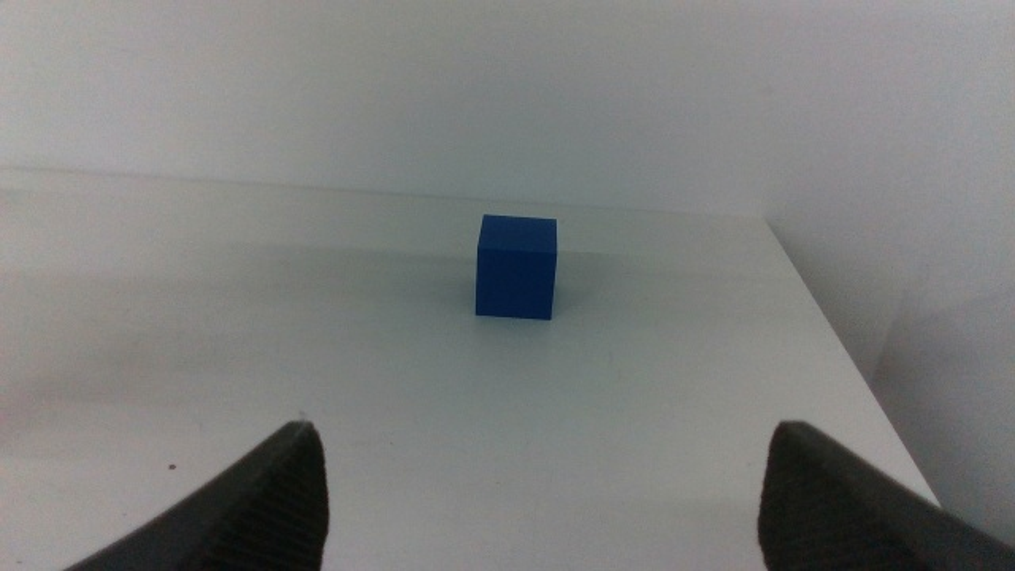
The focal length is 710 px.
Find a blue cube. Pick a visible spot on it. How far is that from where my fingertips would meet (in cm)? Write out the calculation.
Where the fingertips would meet: pixel (541, 482), depth ≈ 11.9 cm
Blue cube: pixel (517, 267), depth ≈ 45.6 cm
Forward = object depth - fingertip depth = 45.6 - 11.9 = 33.7 cm
Right of the fingertips ≈ 0.6 cm
Down from the fingertips ≈ -4.6 cm
Total distance = √(forward² + right² + down²) = √(33.7² + 0.6² + (-4.6)²) = 34.0 cm
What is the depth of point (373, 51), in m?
0.59
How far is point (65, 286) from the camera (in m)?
0.48
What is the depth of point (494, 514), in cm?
32.8
